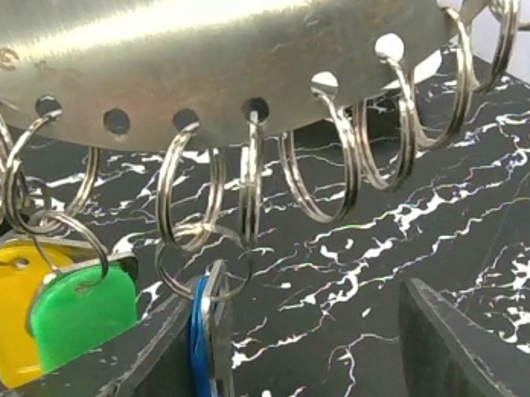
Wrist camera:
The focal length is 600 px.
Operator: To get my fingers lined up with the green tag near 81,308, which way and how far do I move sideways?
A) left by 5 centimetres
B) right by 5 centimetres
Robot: A
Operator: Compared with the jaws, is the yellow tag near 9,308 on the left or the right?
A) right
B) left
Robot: B
